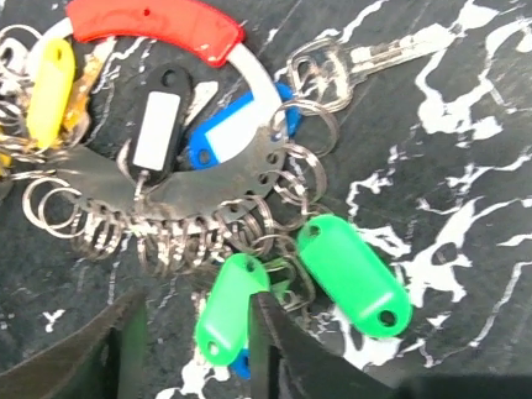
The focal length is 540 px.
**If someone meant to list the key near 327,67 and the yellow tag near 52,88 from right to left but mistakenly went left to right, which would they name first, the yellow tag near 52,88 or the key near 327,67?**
the yellow tag

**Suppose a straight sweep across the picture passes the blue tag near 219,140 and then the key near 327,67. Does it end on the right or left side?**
right

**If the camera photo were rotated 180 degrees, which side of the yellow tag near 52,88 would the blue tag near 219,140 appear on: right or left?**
left

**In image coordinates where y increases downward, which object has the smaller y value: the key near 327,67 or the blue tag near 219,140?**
the key

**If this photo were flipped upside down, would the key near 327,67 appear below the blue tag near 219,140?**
yes

